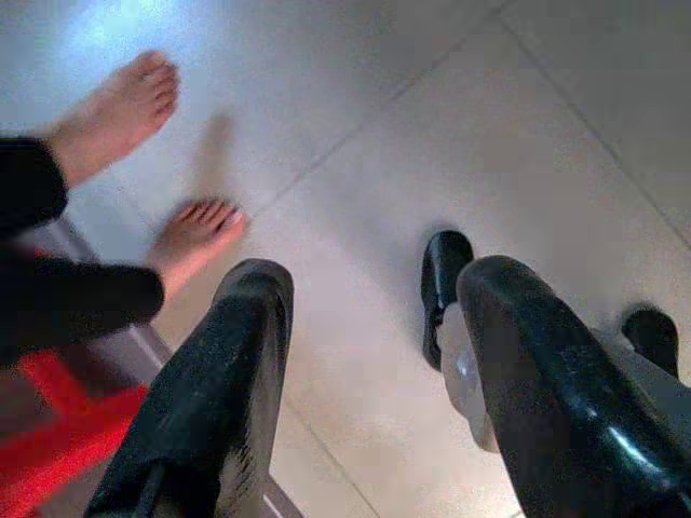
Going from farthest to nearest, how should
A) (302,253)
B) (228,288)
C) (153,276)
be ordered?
(302,253), (153,276), (228,288)

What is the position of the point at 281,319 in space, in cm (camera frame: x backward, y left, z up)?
(-8.6, 1.4, -1.2)

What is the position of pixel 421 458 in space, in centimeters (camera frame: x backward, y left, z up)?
(-64.9, -10.7, -30.0)

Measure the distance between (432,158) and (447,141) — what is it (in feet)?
0.100

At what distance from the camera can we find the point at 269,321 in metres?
0.073

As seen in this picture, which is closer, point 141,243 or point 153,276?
point 153,276

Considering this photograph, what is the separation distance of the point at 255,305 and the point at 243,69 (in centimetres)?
63.5

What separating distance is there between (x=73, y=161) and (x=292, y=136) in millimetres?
276

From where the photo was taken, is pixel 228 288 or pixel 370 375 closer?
pixel 228 288

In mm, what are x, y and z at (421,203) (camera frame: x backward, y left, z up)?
(-620, -101, 77)

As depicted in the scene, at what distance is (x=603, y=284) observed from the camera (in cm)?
61.5

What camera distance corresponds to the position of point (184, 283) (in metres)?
0.643

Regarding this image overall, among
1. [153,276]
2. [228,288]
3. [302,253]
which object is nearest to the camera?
[228,288]

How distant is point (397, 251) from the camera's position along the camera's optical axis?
0.628 meters

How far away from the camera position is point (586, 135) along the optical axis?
601 millimetres

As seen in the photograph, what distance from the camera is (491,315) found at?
0.086 meters

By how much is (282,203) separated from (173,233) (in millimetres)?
164

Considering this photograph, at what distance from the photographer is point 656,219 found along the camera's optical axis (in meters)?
0.602

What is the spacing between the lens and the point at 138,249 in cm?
66.5

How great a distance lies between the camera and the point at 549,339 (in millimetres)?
66

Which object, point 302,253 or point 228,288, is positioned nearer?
point 228,288

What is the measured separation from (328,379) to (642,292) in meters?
0.466
